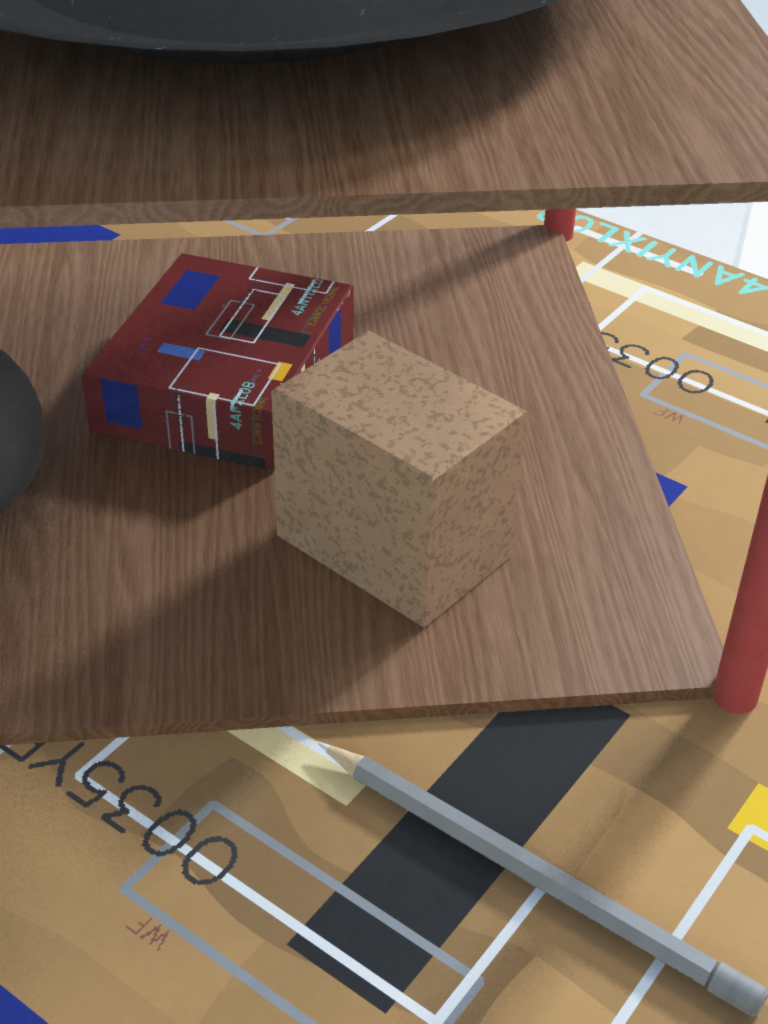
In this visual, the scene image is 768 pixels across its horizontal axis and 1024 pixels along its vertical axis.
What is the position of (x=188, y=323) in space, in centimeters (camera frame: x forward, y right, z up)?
(53.3, -7.3, 7.0)

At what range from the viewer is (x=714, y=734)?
1.405 feet

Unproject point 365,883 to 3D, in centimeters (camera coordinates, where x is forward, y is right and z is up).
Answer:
(38.6, -0.5, -10.1)

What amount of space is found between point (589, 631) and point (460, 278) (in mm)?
212

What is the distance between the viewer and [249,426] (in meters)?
0.499

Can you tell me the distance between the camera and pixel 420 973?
36.6 centimetres

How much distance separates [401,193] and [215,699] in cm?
17.8

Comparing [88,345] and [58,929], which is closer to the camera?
[58,929]

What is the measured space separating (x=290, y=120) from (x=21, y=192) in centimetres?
6.8

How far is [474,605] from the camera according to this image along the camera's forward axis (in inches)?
18.13

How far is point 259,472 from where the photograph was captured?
0.509 metres

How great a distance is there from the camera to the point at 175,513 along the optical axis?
1.613 ft

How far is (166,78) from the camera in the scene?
1.172ft

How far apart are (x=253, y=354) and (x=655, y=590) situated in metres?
0.167

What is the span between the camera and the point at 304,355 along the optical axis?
518 mm

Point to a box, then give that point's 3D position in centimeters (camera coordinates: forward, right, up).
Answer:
[397, 474], at (42.1, 0.4, 1.1)

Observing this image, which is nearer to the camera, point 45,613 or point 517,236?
point 45,613

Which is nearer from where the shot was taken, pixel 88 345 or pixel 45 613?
pixel 45 613
